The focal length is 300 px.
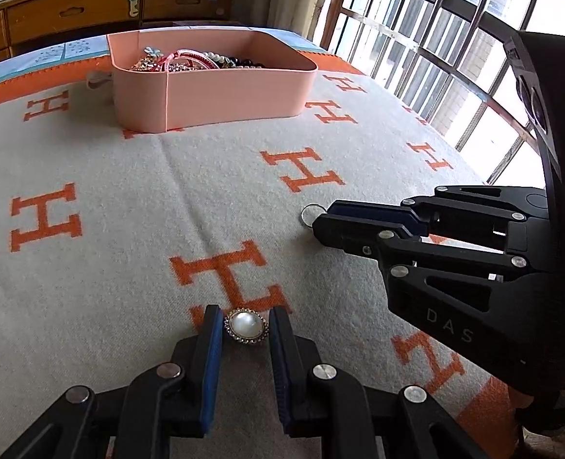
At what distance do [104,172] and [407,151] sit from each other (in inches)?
10.63

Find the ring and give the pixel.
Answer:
[308, 216]

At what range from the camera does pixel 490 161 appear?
0.582 meters

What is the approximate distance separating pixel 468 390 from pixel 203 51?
1.225ft

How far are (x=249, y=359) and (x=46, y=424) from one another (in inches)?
3.41

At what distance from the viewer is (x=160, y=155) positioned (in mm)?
181

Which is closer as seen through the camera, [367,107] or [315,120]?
[315,120]

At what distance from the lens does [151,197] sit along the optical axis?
0.518 feet

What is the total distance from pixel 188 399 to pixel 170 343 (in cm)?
5.1

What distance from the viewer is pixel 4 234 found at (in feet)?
0.373

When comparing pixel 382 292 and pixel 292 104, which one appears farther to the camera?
pixel 292 104

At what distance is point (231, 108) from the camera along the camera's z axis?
0.216m

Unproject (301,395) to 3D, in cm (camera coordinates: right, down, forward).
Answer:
(0.6, 4.5, 7.2)

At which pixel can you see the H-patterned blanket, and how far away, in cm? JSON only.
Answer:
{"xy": [58, 280], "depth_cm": 11.2}

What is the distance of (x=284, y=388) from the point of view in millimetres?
75

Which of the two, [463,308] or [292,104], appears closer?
[463,308]

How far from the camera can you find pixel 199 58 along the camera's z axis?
21.9cm

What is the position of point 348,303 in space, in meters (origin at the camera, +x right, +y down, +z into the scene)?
(0.035, 0.038, 0.150)

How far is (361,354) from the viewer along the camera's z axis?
134mm
